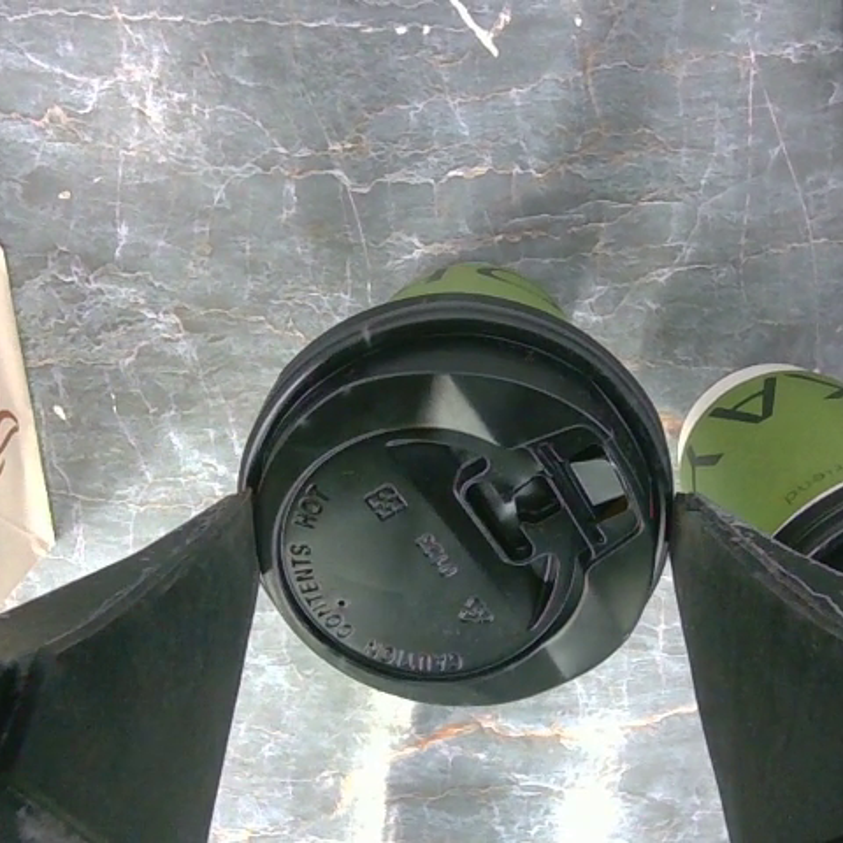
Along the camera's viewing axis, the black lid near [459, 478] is 5.4 inches out.
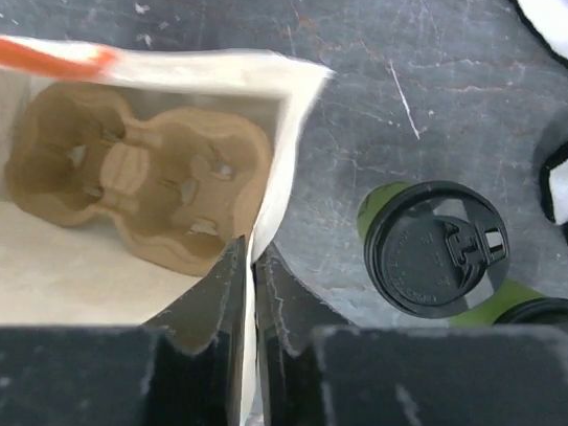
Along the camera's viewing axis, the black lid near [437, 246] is 11.0 inches out.
